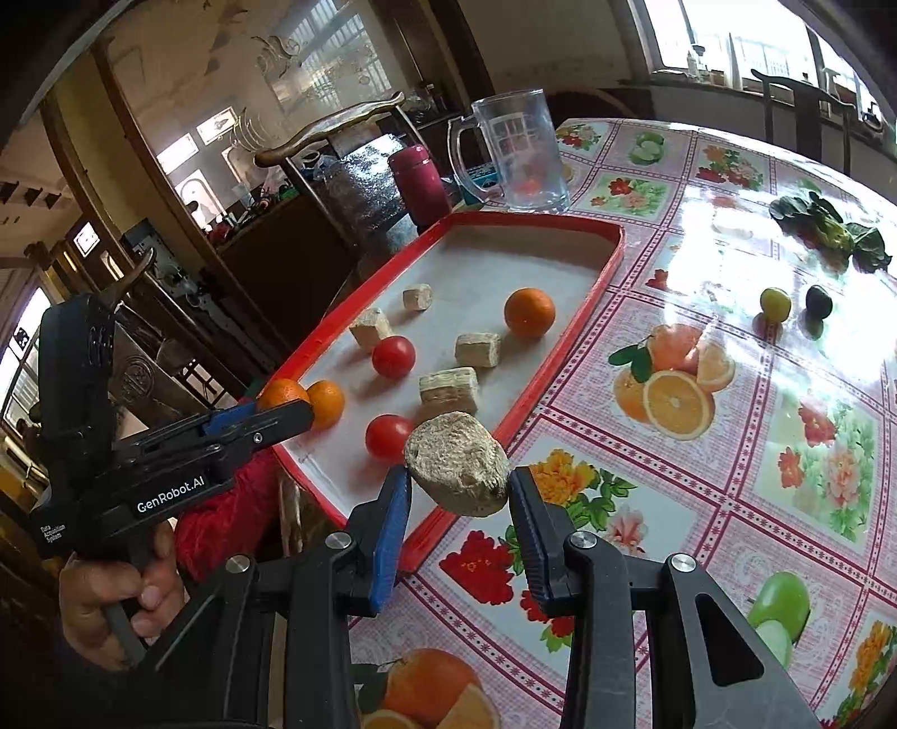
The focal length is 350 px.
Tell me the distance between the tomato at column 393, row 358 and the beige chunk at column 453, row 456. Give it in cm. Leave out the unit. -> 14.1
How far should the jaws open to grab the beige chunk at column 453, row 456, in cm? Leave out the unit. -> 2.9
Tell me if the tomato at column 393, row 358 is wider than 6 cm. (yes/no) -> No
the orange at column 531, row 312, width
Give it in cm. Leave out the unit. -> 3.5
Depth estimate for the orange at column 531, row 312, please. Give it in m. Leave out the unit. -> 0.218
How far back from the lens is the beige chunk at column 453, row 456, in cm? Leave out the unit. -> 11.3
